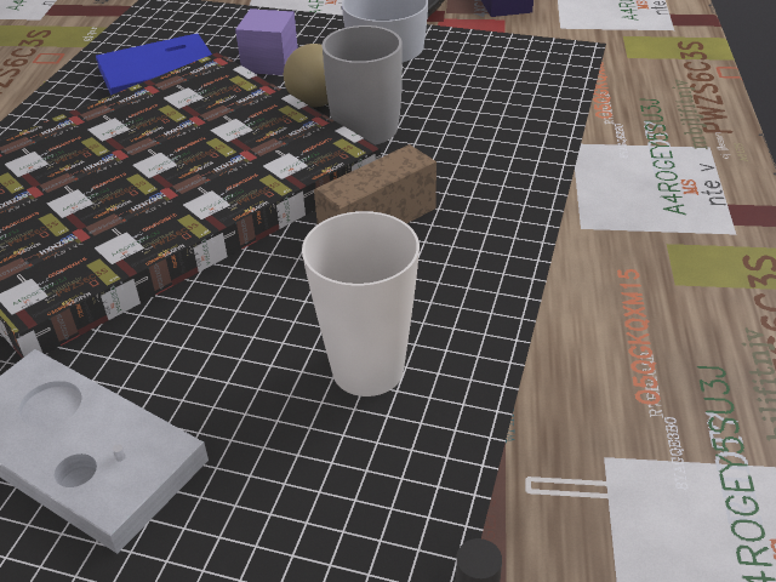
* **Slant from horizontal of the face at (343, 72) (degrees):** 90
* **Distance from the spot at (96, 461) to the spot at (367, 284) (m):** 0.143
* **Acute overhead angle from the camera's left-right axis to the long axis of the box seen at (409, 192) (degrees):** 39
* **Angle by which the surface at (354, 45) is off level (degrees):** 90
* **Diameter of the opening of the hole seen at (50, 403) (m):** 0.029
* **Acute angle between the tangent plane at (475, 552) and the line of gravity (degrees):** 90
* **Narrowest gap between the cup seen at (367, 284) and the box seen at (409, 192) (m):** 0.067
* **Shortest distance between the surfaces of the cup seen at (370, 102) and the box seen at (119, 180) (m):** 0.006
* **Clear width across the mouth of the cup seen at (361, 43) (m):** 0.047
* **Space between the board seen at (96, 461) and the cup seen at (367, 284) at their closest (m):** 0.071
